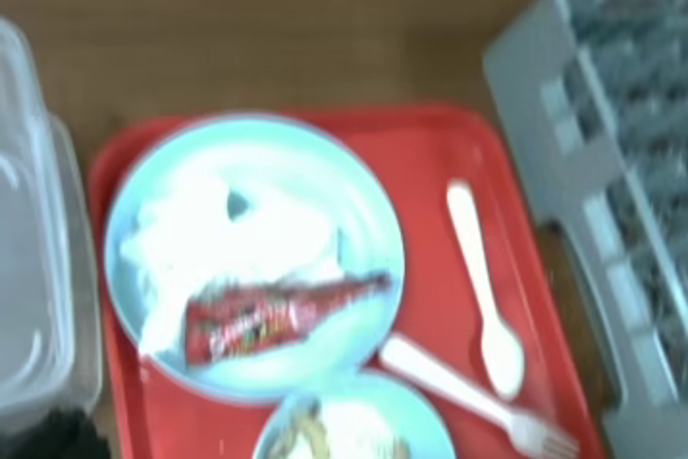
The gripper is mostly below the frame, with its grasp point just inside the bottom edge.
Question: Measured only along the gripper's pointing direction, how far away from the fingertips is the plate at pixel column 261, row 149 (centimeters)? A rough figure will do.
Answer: About 33 cm.

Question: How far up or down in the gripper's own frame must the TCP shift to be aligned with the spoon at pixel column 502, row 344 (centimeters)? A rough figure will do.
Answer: 20 cm down.

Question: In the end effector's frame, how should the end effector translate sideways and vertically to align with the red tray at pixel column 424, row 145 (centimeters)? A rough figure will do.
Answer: 1 cm right and 9 cm down.

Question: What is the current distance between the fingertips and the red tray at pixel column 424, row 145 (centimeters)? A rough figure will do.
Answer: About 40 cm.

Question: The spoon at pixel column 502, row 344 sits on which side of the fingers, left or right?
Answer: Right.

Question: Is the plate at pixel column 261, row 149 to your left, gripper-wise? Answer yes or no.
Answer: Yes.

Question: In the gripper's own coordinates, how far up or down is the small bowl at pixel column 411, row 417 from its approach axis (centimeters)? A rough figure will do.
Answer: 21 cm down.

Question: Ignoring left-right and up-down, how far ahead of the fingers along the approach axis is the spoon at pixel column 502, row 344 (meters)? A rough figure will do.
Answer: About 0.29 m.

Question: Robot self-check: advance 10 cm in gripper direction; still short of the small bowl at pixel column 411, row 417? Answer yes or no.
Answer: Yes.

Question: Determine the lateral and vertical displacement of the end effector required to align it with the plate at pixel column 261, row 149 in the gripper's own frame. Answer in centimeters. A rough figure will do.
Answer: 10 cm left and 7 cm down.

